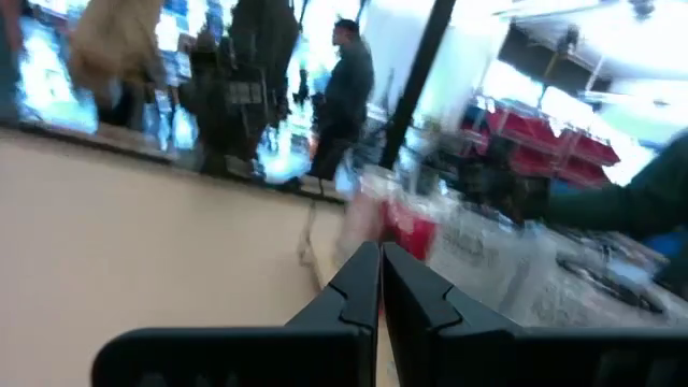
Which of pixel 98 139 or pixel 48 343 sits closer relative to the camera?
pixel 48 343

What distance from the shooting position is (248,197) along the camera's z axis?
2.527ft

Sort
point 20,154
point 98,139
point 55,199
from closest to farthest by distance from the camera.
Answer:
point 55,199, point 20,154, point 98,139

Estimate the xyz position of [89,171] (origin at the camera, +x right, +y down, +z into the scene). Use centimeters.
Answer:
(-46.9, -4.8, 62.8)

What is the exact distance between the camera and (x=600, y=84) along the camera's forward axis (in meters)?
3.380

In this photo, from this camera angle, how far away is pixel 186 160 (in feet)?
2.418

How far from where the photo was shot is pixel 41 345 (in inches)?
11.40

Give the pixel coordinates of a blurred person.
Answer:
[346,87]

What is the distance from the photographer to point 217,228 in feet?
1.924

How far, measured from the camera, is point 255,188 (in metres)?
0.833

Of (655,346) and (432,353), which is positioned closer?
(655,346)

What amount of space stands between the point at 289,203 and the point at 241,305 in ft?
1.361

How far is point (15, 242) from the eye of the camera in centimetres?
39.3

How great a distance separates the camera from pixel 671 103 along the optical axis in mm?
3116

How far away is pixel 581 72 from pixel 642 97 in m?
0.576

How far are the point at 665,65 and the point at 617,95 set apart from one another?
39.1cm

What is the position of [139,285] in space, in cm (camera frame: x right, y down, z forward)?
(-23.9, 10.1, 39.7)

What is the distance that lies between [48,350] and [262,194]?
54.9 centimetres
